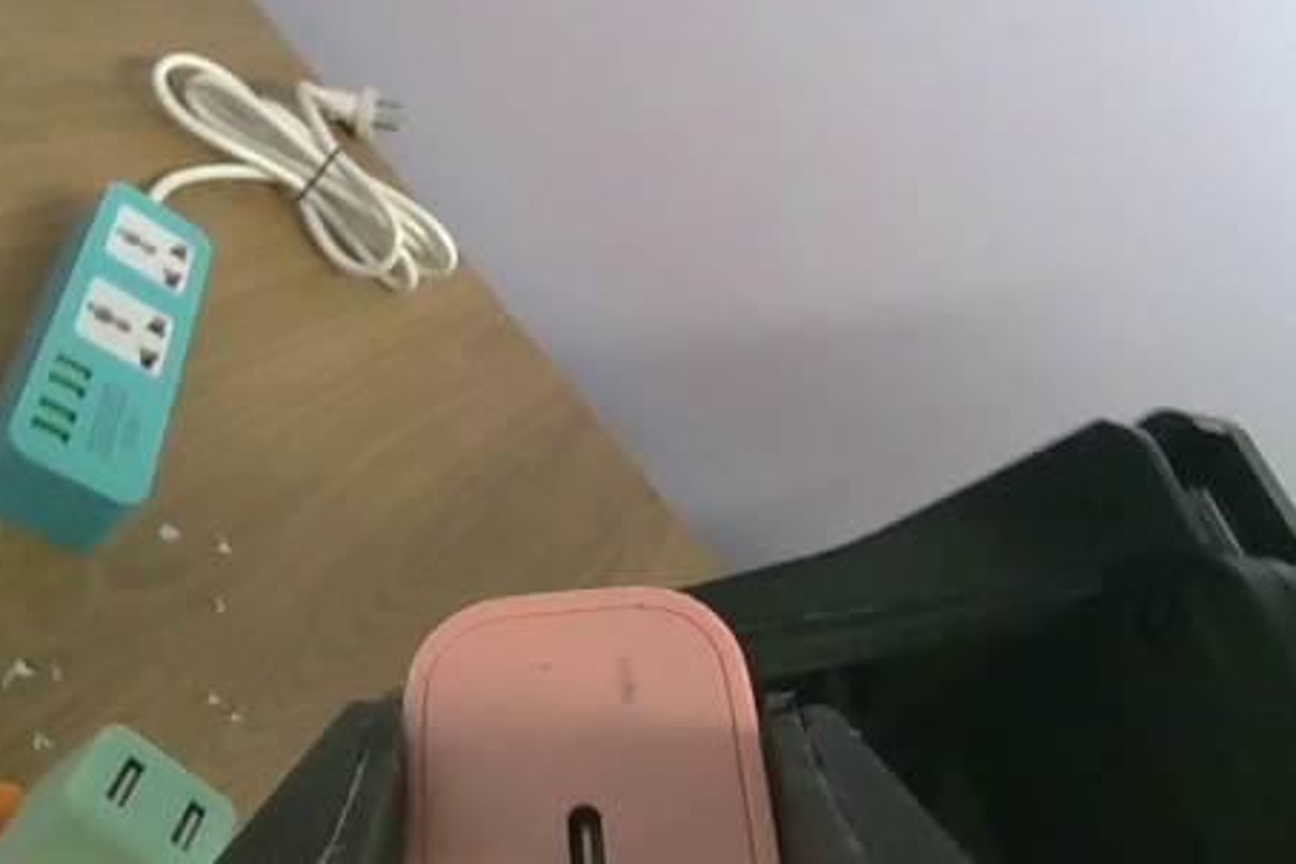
What's the minimum gripper opening that fits around the teal power strip at (72, 439) (millimetres)? Digits only. 53
I want to know how far the plug at (118, 831) is from the teal power strip at (72, 439). [millimetres] Digits only. 153
Work out whether the plug at (118, 831) or the teal power strip at (72, 439) is the more distant one. teal power strip
